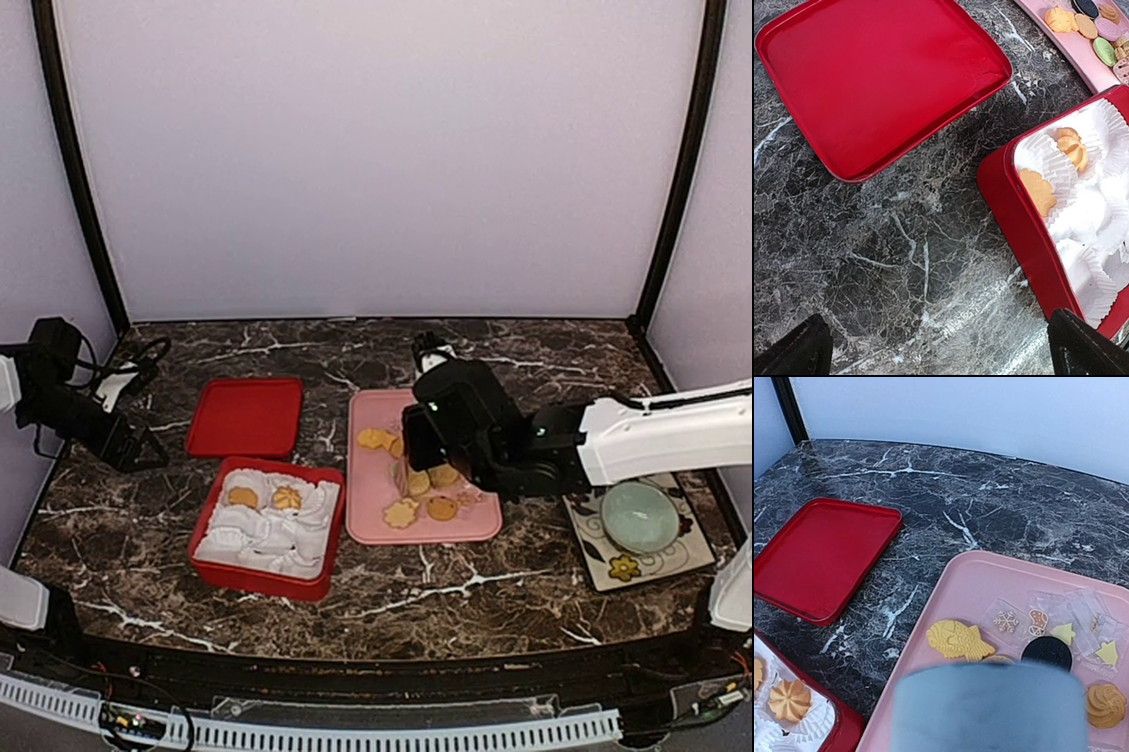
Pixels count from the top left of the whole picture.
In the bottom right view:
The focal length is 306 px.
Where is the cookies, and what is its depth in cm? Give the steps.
Pixel: (956, 640)
Edge pixels: (926, 637), (985, 641)
Size in pixels = sqrt((985 - 926)^2 + (641 - 637)^2) = 59 px
Actual size ≈ 5.4 cm
Distance = focal length * actual size / size in pixels = 306 * 5.4 / 59 = 28.0 cm
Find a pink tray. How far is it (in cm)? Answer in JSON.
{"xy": [974, 581], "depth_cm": 32.6}
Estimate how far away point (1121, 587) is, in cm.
30.6
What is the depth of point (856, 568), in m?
0.340
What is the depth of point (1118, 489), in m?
0.436
